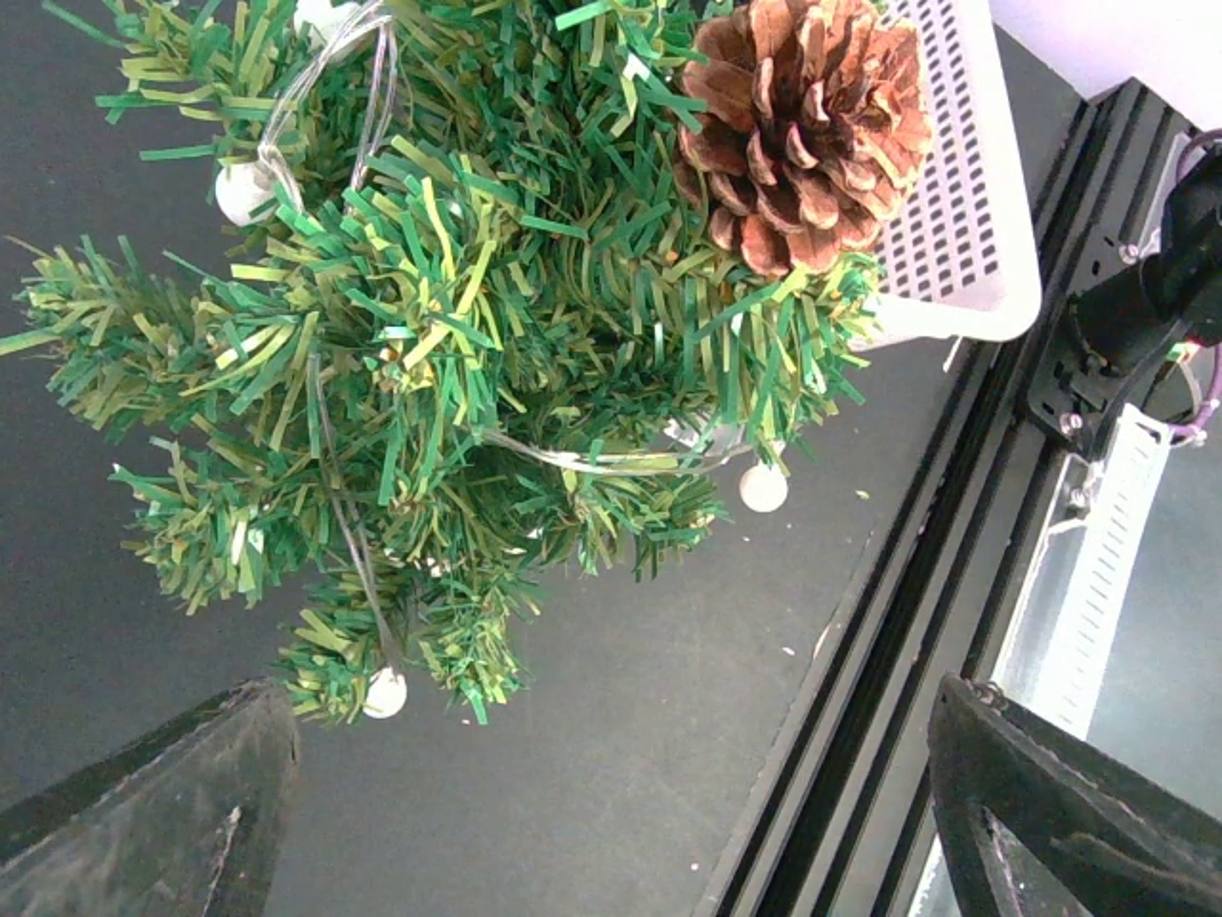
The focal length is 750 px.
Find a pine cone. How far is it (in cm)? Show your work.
Position in the image: (802, 127)
Endpoints: (680, 139), (928, 139)
Size in pixels = 928 − 680 = 248 px
Physical size ≈ 4.0 cm
Distance = focal length × physical size / size in pixels = 750 × 4.0 / 248 = 12.1 cm
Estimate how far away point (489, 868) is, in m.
0.321
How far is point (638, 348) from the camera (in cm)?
18.5
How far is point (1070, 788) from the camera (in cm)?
6.6
